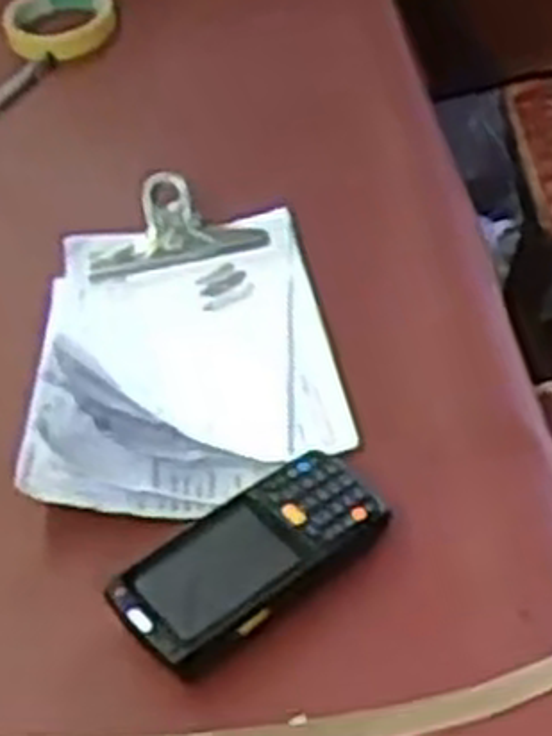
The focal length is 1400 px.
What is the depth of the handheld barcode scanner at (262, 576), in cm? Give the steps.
Endpoints: (135, 639), (360, 477)
Physical span ≈ 14.9 cm
Span in pixels = √((360 − 135)² + (639 − 477)²) = 277 px
Distance = focal length × physical span / span in pixels = 1400 × 14.9 / 277 = 75.3 cm
